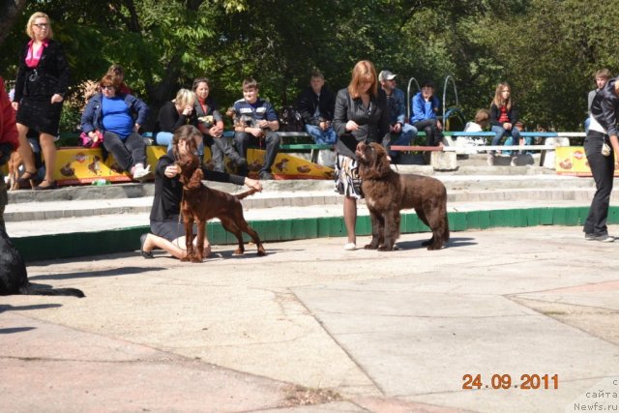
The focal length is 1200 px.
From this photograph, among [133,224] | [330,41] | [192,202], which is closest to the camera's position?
[192,202]

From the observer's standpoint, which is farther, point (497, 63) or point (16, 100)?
point (497, 63)

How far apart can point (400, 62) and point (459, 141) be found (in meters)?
8.69

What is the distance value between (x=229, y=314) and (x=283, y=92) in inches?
777

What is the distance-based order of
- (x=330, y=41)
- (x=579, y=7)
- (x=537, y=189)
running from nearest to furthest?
(x=537, y=189) < (x=330, y=41) < (x=579, y=7)

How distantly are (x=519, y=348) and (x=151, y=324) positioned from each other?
7.81 feet

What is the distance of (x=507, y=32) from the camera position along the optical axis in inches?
1702

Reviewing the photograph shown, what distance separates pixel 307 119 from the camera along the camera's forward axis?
20734 mm

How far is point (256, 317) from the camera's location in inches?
315

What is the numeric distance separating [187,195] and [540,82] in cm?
3426

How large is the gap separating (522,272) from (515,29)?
111ft

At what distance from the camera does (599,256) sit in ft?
38.6

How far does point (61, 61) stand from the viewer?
15.5 m

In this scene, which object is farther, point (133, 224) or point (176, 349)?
point (133, 224)

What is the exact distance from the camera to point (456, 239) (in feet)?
45.0

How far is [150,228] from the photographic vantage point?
1240 cm

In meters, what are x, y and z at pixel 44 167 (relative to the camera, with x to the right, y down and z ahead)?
(-3.72, -0.54, 16.91)

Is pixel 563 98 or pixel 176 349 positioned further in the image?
pixel 563 98

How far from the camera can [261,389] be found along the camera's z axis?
6094mm

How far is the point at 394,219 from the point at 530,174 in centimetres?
1056

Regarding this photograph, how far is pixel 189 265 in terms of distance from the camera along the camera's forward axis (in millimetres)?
11094

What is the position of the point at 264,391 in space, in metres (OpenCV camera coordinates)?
(-0.23, 0.93, 6.06)

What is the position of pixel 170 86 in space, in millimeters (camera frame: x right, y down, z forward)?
(-3036, -2623, 26297)
